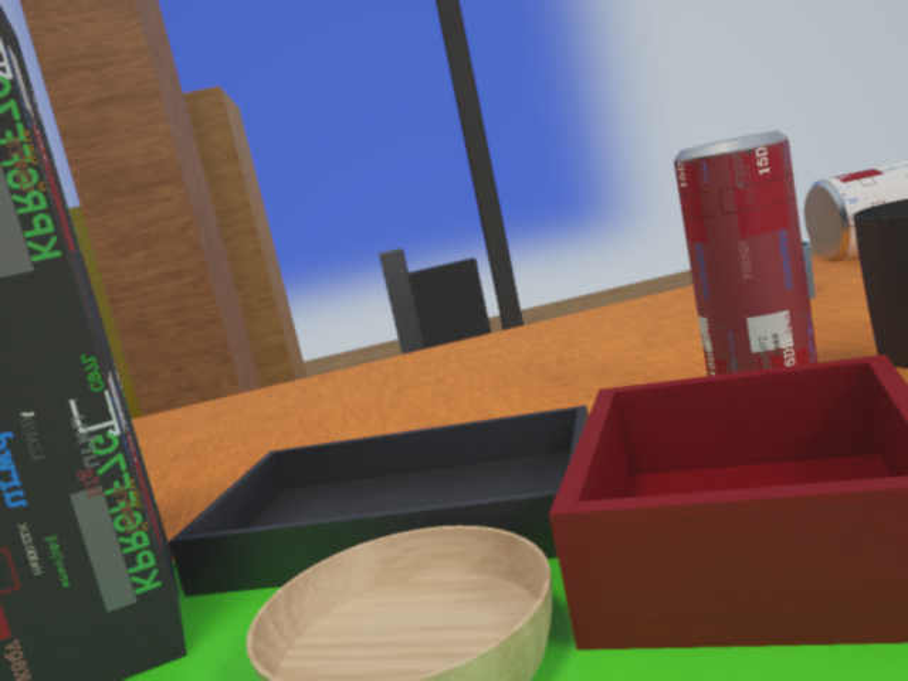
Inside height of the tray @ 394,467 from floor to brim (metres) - 0.021 meters
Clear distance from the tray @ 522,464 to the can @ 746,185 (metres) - 0.068 meters
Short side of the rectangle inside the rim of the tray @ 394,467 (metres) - 0.096 meters
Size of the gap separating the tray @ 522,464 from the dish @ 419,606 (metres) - 0.009 meters
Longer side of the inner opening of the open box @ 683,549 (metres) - 0.108 meters
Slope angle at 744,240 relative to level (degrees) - 90 deg
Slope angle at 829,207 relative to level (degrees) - 89 deg
